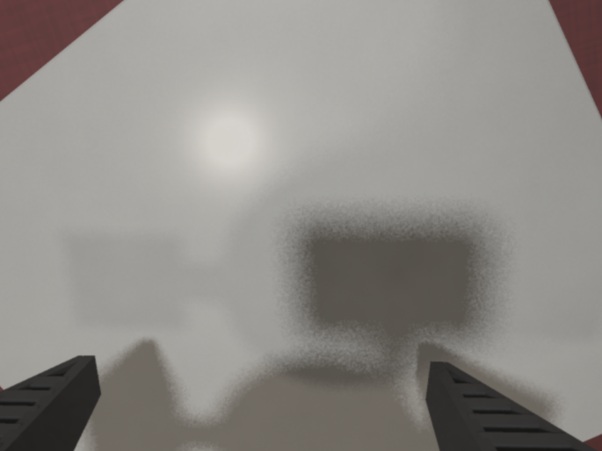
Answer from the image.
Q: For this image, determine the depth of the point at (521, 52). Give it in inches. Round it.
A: 5 in
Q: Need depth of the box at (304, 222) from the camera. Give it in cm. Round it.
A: 15 cm
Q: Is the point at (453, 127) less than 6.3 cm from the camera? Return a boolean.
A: false
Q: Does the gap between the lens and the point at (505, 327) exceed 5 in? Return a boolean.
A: true
